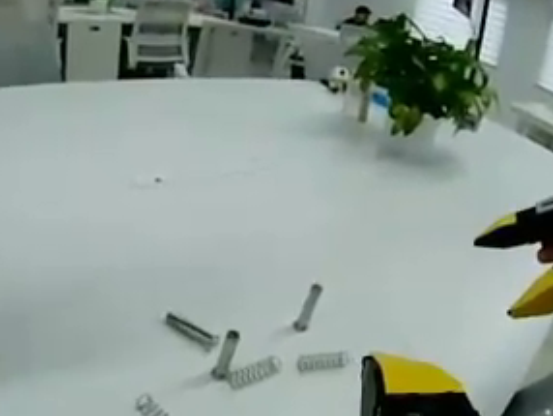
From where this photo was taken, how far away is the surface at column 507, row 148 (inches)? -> About 56.7in
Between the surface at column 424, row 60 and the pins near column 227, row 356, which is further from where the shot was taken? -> The surface at column 424, row 60
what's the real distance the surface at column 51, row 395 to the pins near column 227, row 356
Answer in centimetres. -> About 15.7cm
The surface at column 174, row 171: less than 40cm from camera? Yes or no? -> No
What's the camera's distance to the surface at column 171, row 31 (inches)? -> About 116.4in
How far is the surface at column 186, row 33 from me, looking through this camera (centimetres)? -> About 303.4cm
